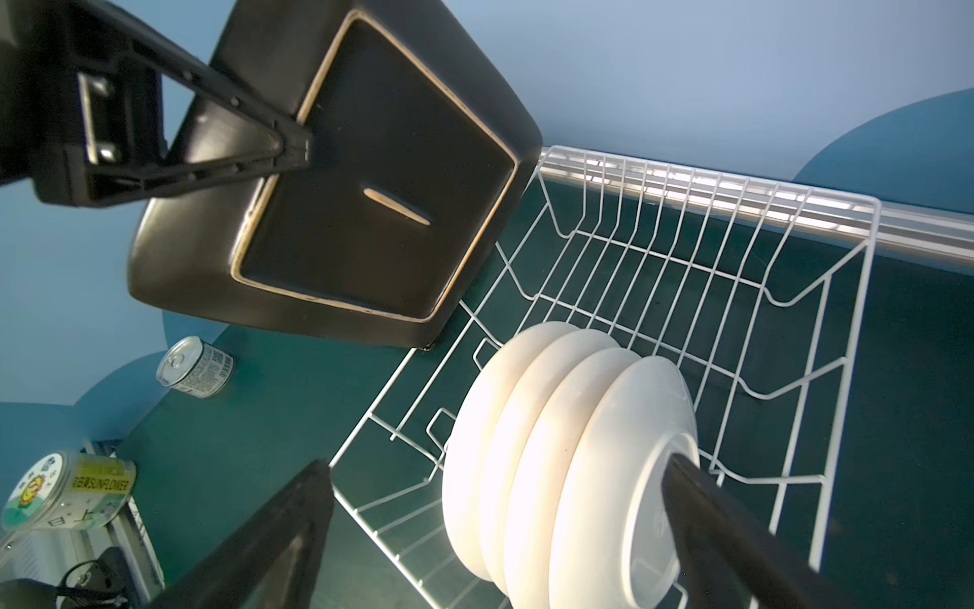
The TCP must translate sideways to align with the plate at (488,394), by 0.002 meters to the right.
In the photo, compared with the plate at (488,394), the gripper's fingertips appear lower.
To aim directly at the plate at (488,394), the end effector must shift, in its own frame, down.
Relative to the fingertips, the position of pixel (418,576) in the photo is lower.
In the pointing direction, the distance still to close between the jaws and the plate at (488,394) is 0.114 meters.
